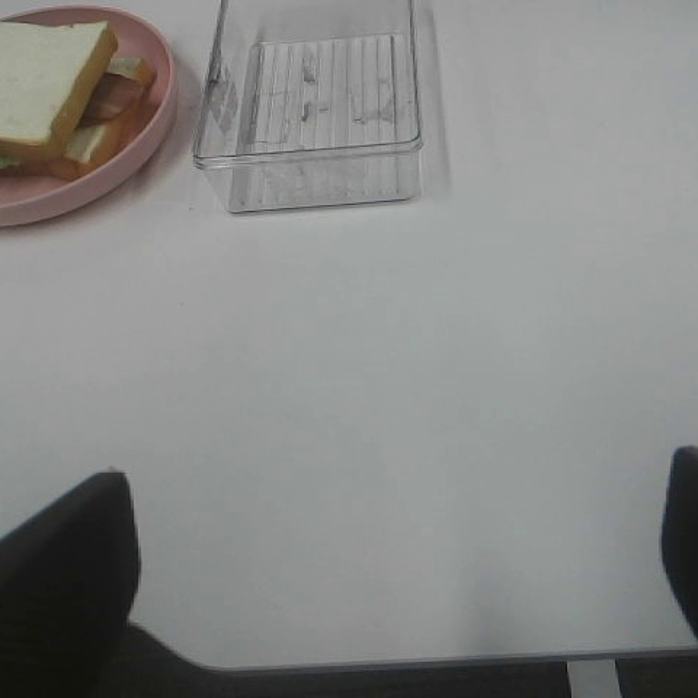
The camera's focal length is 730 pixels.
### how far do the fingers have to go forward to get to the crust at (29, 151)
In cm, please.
35 cm

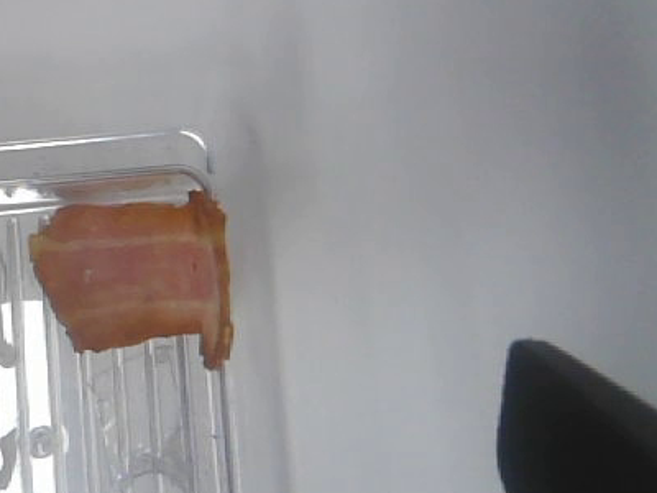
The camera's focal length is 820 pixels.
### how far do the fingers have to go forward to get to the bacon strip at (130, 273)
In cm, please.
14 cm

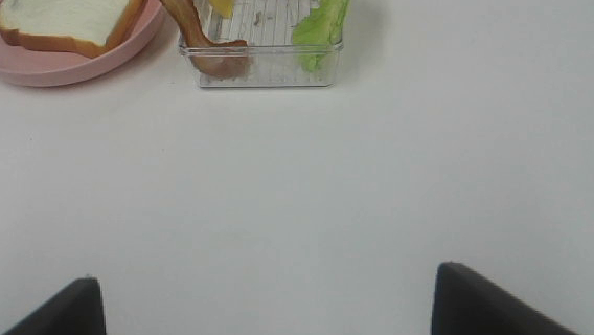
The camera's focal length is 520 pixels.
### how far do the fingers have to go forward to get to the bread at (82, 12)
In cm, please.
41 cm

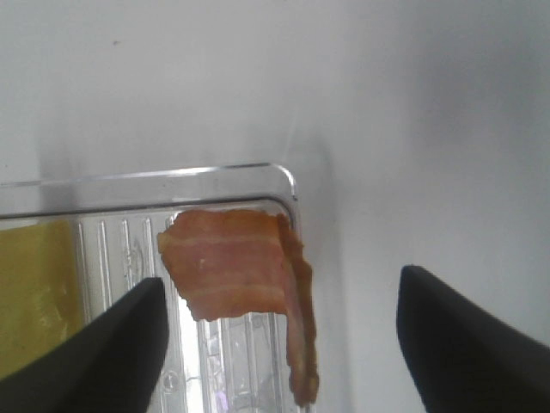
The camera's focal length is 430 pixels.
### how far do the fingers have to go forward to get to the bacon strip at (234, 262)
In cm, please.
6 cm

